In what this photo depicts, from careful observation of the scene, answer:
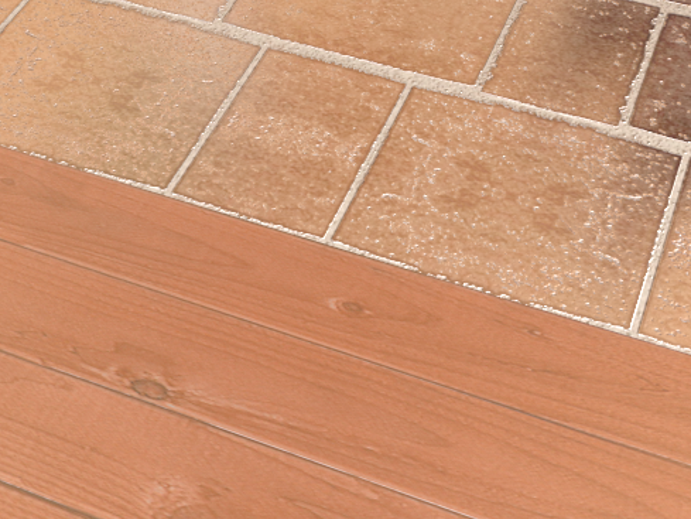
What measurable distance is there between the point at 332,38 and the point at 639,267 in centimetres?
77

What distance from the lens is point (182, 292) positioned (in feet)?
6.70

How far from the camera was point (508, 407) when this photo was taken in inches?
74.5

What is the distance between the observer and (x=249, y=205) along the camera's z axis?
2.16 m

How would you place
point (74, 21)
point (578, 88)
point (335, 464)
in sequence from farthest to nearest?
1. point (74, 21)
2. point (578, 88)
3. point (335, 464)

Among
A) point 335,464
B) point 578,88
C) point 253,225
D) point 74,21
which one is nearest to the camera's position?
point 335,464

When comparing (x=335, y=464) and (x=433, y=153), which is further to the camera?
(x=433, y=153)

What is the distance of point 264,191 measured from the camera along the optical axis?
7.14 feet

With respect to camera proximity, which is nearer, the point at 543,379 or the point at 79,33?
the point at 543,379

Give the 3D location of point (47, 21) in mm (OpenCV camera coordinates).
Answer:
(-597, -475, 2475)

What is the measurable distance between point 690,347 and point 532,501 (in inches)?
14.6

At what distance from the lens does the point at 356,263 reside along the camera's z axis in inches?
81.5

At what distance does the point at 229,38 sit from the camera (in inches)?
95.7

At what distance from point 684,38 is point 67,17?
122 centimetres

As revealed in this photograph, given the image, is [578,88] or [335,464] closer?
[335,464]

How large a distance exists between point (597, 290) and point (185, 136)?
0.78 m

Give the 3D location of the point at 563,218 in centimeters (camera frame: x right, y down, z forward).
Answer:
(37, -7, 212)

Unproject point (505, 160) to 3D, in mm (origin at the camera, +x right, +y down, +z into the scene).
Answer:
(282, -175, 2209)

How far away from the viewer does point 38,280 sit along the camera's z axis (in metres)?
2.06

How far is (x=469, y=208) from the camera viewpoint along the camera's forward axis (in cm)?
214

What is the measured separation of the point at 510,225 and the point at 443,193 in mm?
133

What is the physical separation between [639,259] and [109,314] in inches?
34.0

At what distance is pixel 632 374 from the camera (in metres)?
1.92
